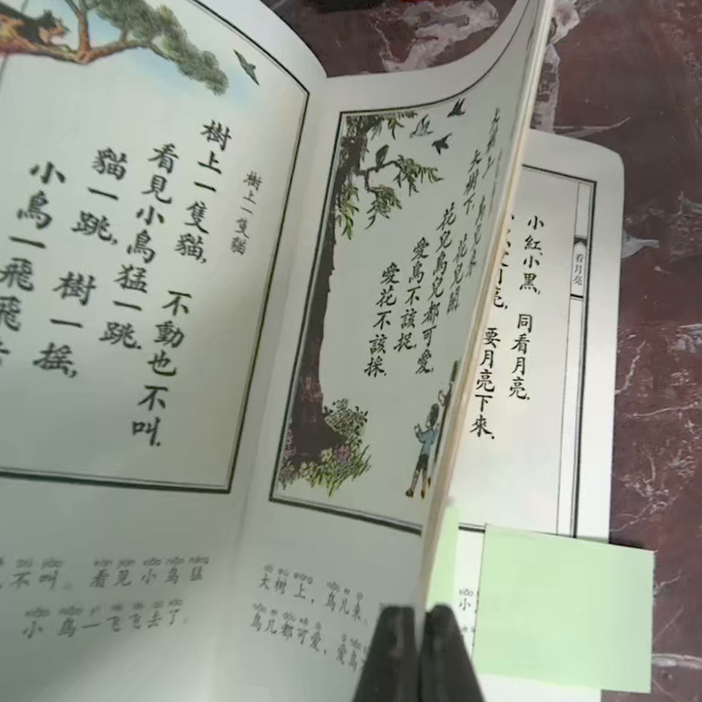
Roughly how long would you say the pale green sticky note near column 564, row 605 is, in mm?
75 mm

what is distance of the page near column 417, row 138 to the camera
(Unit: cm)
20.5 cm

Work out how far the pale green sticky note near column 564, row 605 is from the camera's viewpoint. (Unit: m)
0.212 m

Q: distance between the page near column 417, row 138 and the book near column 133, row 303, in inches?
4.7 in

